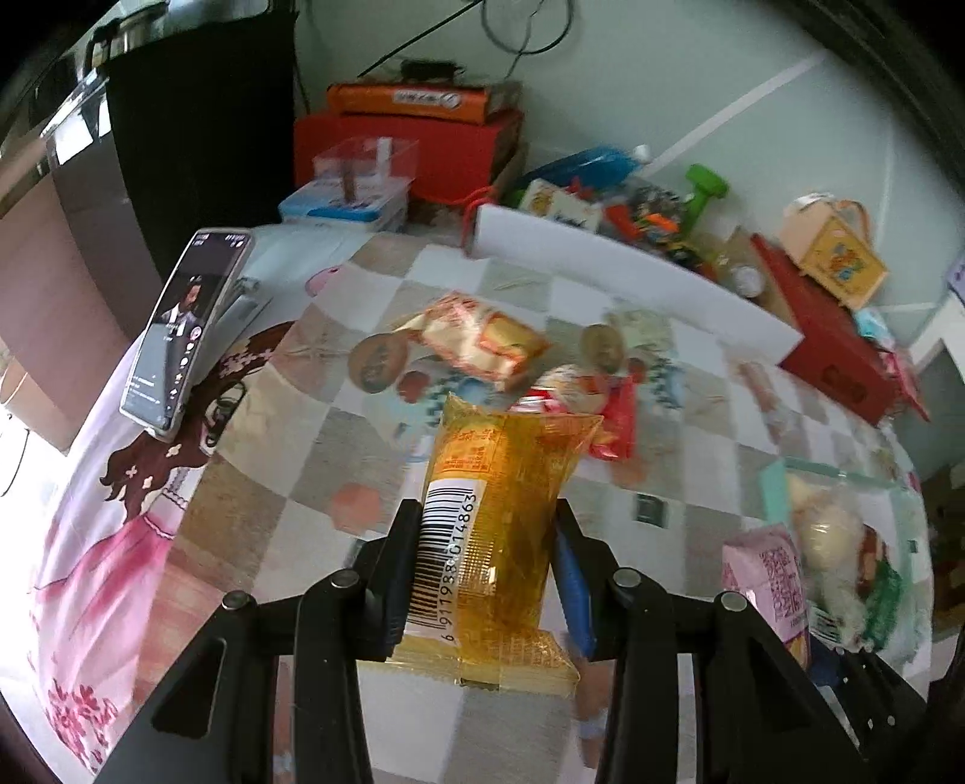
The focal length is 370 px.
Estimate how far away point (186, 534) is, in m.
0.134
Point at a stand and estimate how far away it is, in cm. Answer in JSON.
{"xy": [234, 313], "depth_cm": 25.3}
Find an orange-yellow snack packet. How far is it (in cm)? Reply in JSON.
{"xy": [501, 513], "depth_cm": 10.0}
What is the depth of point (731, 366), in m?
0.305
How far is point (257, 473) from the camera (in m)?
0.183
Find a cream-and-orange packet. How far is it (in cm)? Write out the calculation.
Position in the image: (483, 338)
Edge pixels: (423, 310), (529, 367)
Span in the image = √((529 − 423)² + (367 − 310)²) = 120 px
Real span ≈ 7.7 cm
Distance = focal length × real span ÷ span in the image = 370 × 7.7 ÷ 120 = 23.7 cm
